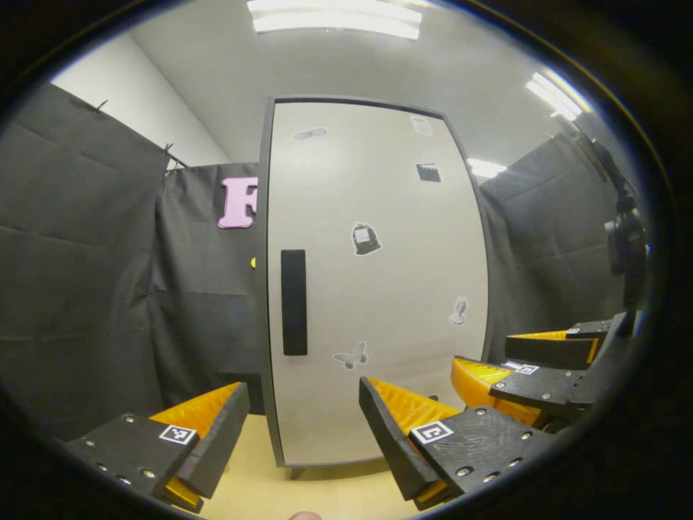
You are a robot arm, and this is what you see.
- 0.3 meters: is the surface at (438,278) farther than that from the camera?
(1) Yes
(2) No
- 1
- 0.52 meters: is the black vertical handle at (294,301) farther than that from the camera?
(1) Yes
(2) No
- 2
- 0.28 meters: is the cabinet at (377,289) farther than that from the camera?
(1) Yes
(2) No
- 1
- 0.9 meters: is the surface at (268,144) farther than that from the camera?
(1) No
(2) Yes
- 1
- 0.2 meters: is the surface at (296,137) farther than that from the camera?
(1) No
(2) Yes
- 2
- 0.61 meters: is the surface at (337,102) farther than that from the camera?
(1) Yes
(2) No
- 2
